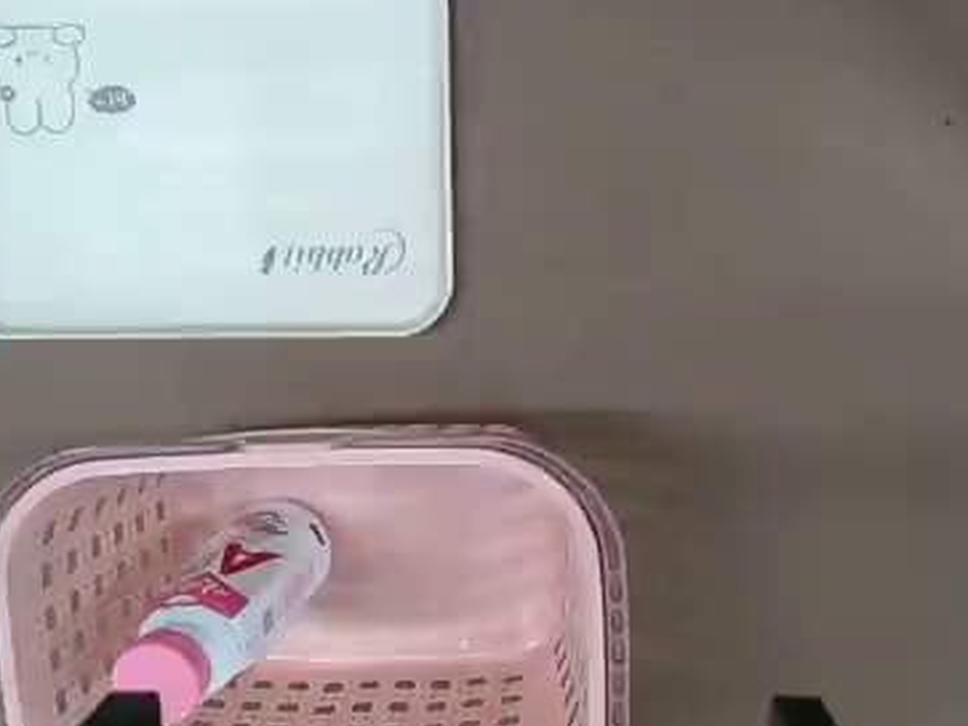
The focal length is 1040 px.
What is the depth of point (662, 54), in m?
0.595
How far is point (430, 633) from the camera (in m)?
0.643
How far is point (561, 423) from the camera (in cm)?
62.6
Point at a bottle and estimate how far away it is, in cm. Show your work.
Position in the image: (225, 601)
Edges: (186, 577), (270, 647)
Span in the image = sqrt((270 - 186)^2 + (647 - 577)^2) = 109 px
Physical span ≈ 5.4 cm
Distance = focal length * physical span / span in the image = 1040 * 5.4 / 109 = 51.5 cm
